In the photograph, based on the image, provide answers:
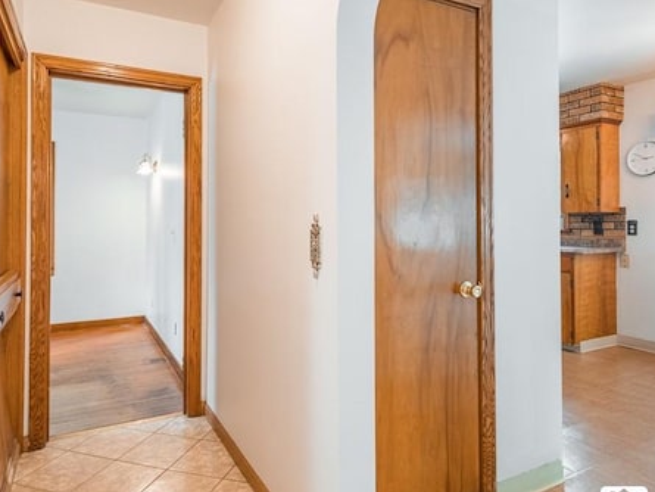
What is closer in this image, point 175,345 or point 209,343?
point 209,343

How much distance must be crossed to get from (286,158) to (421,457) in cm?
120

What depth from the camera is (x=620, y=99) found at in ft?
14.2

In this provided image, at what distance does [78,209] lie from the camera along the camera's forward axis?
4.88m

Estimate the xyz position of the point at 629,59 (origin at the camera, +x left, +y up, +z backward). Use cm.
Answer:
(-248, 153, -363)

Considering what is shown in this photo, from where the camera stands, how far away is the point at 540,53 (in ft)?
6.40

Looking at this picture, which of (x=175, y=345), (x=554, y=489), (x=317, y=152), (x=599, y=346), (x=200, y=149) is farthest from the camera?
(x=599, y=346)

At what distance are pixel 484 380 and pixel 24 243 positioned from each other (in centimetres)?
231

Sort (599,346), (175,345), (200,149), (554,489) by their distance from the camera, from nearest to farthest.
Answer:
1. (554,489)
2. (200,149)
3. (175,345)
4. (599,346)

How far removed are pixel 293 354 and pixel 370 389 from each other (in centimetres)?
34

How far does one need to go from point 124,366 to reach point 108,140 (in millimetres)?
2686

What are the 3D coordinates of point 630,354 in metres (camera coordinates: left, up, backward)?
(-2.74, -0.97, -4.16)

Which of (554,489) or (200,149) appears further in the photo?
(200,149)

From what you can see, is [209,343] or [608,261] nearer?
[209,343]

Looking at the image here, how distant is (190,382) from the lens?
275 centimetres

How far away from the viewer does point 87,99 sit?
167 inches

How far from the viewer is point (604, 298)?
14.4ft

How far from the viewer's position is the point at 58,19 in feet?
7.55

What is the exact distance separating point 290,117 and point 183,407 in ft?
6.98

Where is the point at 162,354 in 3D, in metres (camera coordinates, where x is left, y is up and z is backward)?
(1.48, -0.96, -4.02)

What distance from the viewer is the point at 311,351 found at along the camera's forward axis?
1457 millimetres

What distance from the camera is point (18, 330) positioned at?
2.27m

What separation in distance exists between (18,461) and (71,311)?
2.90 meters
